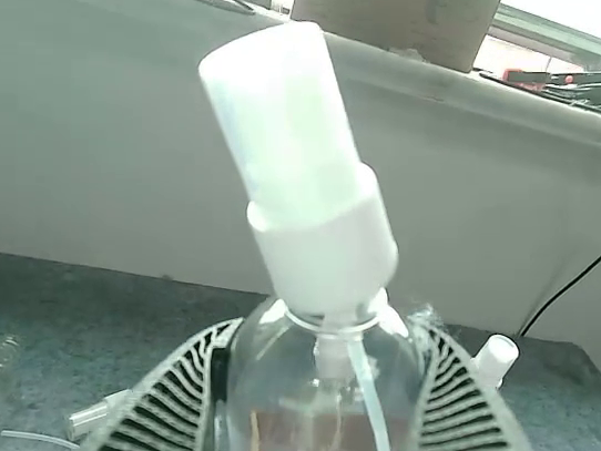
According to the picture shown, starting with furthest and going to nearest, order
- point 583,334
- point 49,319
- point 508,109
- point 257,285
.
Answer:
1. point 583,334
2. point 257,285
3. point 508,109
4. point 49,319

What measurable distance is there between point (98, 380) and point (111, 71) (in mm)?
258

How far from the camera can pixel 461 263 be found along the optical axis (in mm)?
567

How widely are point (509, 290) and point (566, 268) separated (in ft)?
0.23

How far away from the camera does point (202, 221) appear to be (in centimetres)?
51.0

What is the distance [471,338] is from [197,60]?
0.43 meters

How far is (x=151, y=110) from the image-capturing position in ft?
1.51

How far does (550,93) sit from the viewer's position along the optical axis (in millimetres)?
503

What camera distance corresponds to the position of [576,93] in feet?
1.71

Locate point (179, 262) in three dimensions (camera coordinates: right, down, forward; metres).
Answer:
(-0.127, 0.038, 0.525)

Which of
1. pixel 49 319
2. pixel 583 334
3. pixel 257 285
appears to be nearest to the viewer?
pixel 49 319

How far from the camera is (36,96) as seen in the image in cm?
44.4

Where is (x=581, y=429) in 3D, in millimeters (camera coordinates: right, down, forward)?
(271, 197, 473)

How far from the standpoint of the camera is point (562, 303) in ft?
1.99

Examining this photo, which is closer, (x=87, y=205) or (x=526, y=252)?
(x=87, y=205)

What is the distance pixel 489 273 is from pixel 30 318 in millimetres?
471

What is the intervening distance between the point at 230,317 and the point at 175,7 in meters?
0.28

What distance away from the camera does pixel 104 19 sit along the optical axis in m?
0.42

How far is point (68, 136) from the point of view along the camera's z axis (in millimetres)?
460

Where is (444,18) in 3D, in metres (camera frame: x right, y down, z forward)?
(0.137, -0.197, 0.479)

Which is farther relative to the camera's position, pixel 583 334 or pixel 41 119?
pixel 583 334

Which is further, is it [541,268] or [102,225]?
[541,268]

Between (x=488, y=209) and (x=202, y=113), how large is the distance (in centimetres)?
31.7
